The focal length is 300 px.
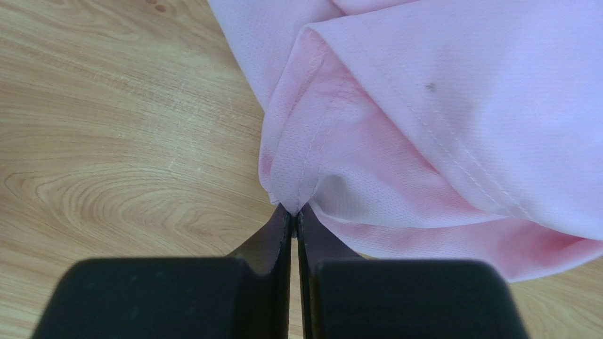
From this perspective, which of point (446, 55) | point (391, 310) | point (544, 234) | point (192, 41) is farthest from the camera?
point (544, 234)

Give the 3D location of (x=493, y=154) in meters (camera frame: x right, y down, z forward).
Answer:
(0.077, -0.006, 0.118)

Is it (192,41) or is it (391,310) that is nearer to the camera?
(391,310)

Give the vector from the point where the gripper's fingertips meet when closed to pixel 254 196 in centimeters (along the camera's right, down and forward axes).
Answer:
(-2.2, -0.3, 0.7)

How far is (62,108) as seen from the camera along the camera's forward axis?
0.139 m

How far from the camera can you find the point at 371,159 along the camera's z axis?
0.451ft

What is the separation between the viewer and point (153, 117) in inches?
5.63

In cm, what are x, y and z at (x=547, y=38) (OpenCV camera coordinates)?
(9.2, -4.8, 11.1)

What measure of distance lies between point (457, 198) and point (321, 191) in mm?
63

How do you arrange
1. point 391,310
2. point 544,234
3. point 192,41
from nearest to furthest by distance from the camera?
1. point 391,310
2. point 192,41
3. point 544,234

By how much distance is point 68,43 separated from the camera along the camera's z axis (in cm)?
13.2

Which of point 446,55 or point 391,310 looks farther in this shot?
point 446,55

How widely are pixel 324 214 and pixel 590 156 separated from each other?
4.36 inches

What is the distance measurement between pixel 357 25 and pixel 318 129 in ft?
0.141

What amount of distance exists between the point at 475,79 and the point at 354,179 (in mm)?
61

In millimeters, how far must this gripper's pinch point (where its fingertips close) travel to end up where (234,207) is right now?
33

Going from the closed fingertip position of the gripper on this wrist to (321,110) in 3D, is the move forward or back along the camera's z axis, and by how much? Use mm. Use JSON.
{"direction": "back", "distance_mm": 23}

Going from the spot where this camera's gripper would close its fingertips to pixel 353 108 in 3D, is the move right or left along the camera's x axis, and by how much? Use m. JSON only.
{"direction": "right", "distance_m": 0.024}

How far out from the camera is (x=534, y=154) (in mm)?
118

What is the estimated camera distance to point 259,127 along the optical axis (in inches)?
5.82

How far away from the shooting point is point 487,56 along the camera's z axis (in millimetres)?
110

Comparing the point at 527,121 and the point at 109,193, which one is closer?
the point at 527,121

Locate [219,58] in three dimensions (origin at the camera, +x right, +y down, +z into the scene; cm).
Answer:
(-3.6, -5.0, 13.8)

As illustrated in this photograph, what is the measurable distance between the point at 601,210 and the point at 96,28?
0.228m

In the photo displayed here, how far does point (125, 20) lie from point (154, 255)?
11.5 cm

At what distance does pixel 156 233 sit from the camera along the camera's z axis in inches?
6.25

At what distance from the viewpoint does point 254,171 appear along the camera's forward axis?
0.153 m
